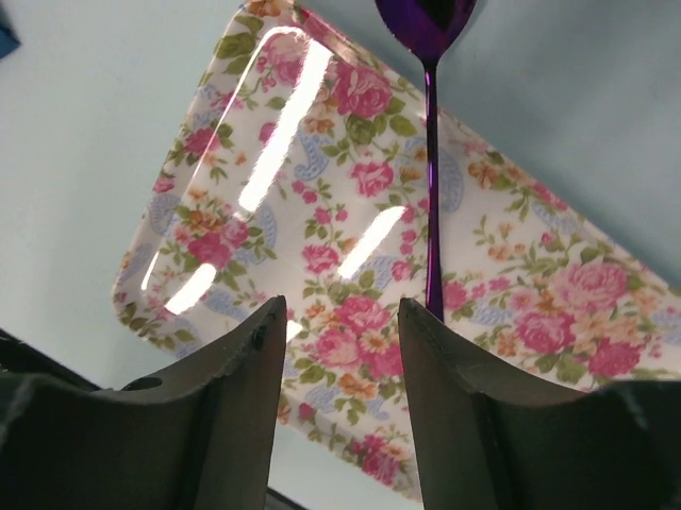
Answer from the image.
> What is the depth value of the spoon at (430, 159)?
About 18.9 centimetres
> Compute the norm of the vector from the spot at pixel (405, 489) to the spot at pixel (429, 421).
About 23.1 centimetres
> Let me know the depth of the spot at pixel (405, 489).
About 29.1 centimetres
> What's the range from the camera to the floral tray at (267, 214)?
About 21.9 centimetres
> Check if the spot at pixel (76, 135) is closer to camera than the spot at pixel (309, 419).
Yes
